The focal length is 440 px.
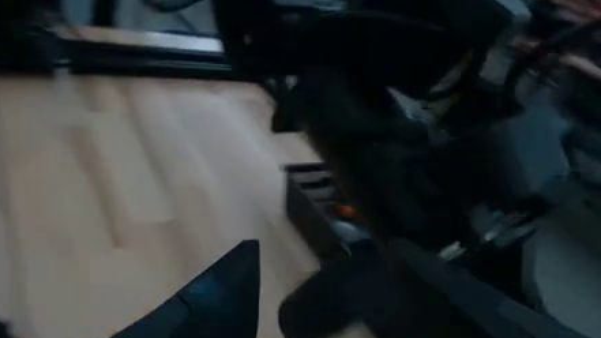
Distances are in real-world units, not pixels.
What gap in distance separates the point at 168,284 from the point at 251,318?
29.3 centimetres

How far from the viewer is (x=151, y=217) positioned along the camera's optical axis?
0.41 m

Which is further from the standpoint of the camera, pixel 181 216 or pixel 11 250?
pixel 181 216

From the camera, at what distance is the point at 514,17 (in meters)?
0.21

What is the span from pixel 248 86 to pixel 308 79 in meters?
0.49

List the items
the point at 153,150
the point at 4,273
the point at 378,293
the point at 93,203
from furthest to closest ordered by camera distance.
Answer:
the point at 153,150, the point at 93,203, the point at 4,273, the point at 378,293

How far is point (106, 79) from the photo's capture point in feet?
1.92

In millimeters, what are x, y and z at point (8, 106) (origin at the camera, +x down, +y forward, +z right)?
(-68, 473, -322)

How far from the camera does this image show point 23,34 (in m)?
0.51

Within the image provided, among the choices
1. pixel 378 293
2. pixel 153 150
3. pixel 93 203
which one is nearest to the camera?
pixel 378 293

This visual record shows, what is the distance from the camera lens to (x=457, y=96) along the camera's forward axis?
8.73 inches

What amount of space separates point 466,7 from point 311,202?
9.54 inches

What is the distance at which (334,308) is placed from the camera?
21.1 cm

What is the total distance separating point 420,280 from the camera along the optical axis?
8.3 centimetres

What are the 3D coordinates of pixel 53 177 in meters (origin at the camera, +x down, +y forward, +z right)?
(0.008, 0.409, -0.235)

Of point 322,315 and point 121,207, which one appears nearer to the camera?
point 322,315

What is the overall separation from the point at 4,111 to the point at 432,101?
45.7 centimetres

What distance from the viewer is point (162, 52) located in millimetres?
664

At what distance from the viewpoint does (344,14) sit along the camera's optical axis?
22.2cm

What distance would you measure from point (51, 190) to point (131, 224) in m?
0.08

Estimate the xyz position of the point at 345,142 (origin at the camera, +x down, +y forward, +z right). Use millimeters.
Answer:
(-13, 226, 22)

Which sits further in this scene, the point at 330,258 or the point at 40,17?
the point at 40,17
